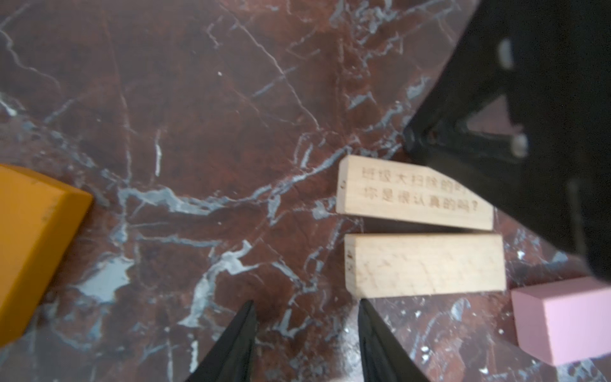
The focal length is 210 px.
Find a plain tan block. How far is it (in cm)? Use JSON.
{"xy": [425, 264], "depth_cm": 9.7}
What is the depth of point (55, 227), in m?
0.081
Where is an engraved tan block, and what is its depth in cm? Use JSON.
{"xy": [413, 198], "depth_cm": 9.9}
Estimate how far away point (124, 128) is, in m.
0.098
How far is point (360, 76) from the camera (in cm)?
11.7
